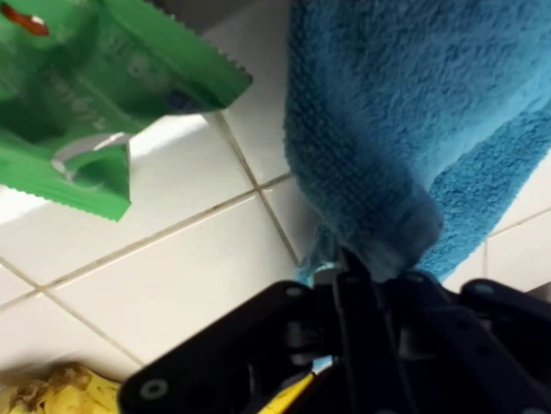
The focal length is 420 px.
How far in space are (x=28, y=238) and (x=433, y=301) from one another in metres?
0.16

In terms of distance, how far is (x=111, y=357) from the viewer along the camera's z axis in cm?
24.3

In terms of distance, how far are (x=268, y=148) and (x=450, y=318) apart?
0.346ft

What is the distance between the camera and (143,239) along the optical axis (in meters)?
0.19

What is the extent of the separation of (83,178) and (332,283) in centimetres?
8.2

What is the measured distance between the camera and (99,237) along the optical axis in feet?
0.61

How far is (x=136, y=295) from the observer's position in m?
0.22

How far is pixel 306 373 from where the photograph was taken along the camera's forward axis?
5.02 inches

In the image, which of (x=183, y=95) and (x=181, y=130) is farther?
(x=181, y=130)

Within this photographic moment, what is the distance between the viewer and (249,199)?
0.642ft

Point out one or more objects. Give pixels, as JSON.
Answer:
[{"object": "blue towel", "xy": [408, 103]}]

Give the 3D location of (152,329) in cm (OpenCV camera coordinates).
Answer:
(-6.8, 6.9, 23.7)

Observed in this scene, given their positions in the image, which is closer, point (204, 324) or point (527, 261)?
point (204, 324)

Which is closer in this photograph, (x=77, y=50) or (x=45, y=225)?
(x=77, y=50)

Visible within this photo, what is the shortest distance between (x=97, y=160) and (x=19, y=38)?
0.04 metres

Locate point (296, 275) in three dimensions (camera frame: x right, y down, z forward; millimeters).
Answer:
(12, 38, 231)

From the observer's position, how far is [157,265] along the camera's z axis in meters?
0.21

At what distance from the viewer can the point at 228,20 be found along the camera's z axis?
143mm
